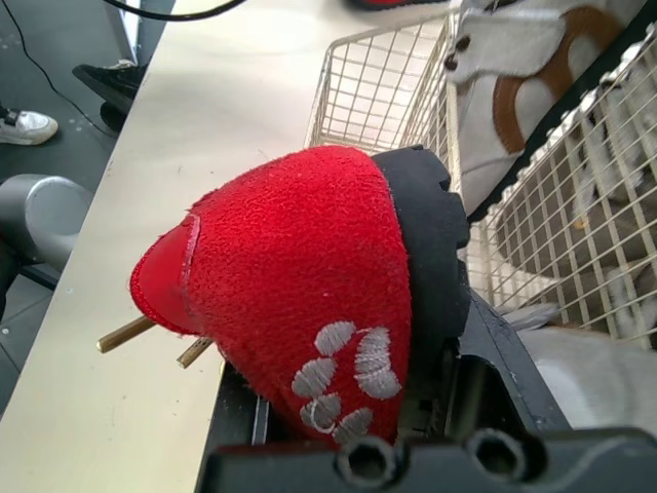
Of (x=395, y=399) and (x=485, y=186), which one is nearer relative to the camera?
(x=395, y=399)

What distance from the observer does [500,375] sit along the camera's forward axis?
6.2 centimetres

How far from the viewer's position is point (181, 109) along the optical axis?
1.115 ft

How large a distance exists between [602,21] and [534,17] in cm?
2.5

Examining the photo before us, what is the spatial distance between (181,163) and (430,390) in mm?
292

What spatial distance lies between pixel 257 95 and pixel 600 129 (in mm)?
268

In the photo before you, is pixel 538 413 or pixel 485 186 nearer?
pixel 538 413

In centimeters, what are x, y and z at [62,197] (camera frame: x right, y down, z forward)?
(-26.7, -4.7, 39.8)

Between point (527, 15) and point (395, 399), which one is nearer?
point (395, 399)

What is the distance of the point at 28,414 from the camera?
21.5 centimetres

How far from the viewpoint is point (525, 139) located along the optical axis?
18.2 centimetres

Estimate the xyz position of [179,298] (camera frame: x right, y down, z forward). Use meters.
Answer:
(-0.024, 0.009, 0.064)

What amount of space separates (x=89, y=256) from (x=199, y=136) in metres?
0.127

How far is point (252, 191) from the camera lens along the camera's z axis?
0.063 meters

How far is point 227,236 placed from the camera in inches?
2.39

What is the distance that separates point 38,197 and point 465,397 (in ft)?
1.425

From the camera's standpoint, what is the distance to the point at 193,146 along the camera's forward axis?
1.058ft

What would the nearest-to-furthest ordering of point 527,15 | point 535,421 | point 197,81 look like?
1. point 535,421
2. point 527,15
3. point 197,81

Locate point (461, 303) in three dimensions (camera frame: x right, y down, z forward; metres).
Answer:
(0.020, 0.009, 0.061)

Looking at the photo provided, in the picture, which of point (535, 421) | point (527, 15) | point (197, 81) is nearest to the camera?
point (535, 421)

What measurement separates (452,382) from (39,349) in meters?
0.256

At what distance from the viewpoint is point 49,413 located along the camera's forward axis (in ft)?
0.710

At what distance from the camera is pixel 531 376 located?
0.207 feet
